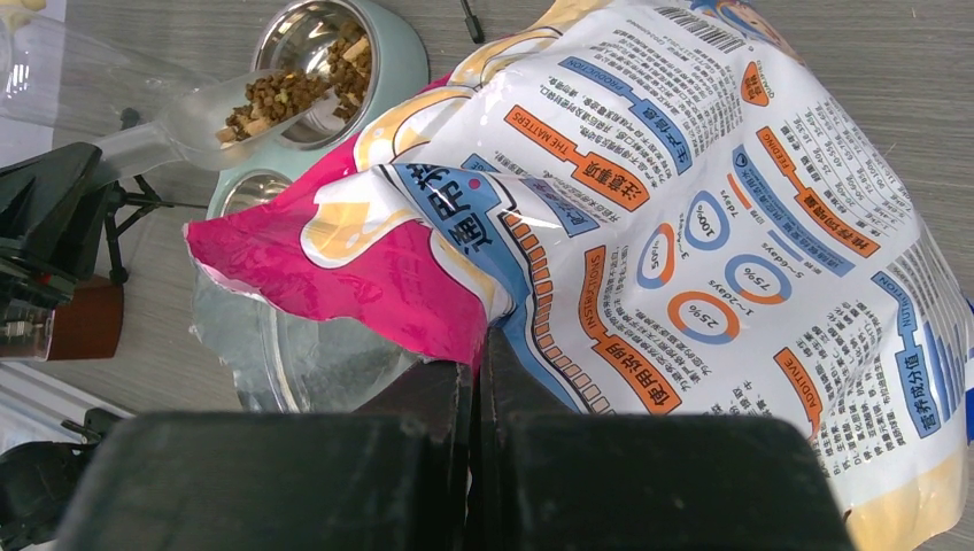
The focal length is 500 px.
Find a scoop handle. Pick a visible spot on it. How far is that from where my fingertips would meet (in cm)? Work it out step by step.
Where the fingertips would meet: at (479, 333), depth ≈ 14.9 cm
Scoop handle: at (140, 148), depth ≈ 33.8 cm
Ahead = object depth - fingertip depth = 33.8 - 14.9 = 18.9 cm
Right of the fingertips ≈ -23.7 cm
Down from the fingertips ≈ -10.5 cm
Straight-line distance = sqrt(ahead^2 + right^2 + down^2) = sqrt(18.9^2 + (-23.7)^2 + (-10.5)^2) = 32.1 cm
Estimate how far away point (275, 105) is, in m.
0.40
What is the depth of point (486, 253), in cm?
13.7
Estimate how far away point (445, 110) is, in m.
0.16
